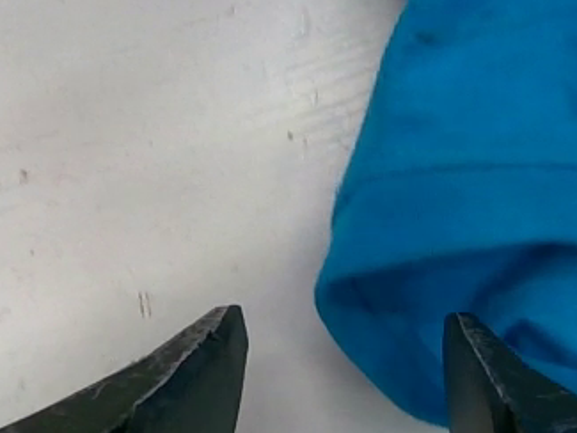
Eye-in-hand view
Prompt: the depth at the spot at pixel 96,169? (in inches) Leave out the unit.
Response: 7.3

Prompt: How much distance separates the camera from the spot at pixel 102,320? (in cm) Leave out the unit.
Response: 18.7

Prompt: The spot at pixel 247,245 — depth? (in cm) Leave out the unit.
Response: 18.3

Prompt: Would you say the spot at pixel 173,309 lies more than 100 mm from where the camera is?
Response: Yep.

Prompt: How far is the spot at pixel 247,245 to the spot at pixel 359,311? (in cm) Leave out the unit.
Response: 3.5

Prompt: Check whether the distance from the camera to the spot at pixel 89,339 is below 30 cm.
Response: Yep.

